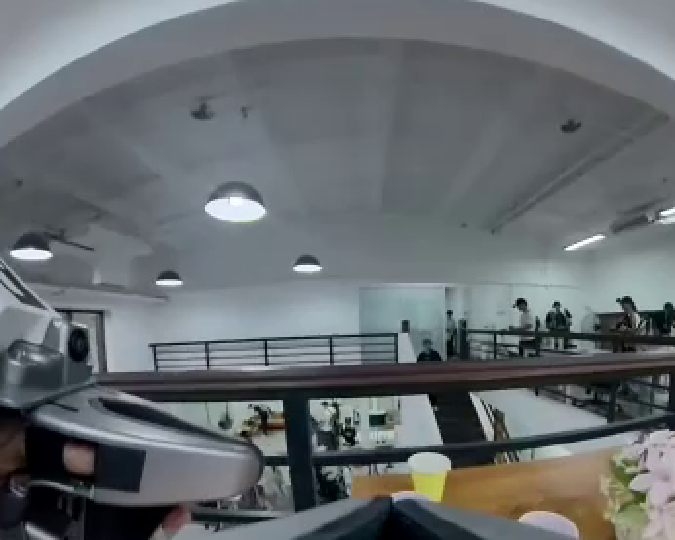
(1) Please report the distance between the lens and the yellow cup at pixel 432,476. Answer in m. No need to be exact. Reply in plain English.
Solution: From the viewpoint of this photo, the yellow cup at pixel 432,476 is 0.4m away.
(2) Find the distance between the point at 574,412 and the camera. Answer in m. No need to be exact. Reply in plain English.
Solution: The distance from the camera to the point at 574,412 is 2.5m.
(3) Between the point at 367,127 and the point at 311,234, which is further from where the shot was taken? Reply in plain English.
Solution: Checking the point at 311,234 against the point at 367,127, the farther from the camera turns out to be the point at 311,234.
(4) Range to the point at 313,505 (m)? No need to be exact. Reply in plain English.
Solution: Along the camera's viewing axis, the point at 313,505 is 0.6m out.
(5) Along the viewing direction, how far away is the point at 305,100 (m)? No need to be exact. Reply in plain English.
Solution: By my estimate, the point at 305,100 is 3.1m from the camera.
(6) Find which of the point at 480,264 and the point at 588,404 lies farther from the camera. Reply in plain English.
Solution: Comparing how far the point at 480,264 and the point at 588,404 are from the camera, the farther is the point at 480,264.
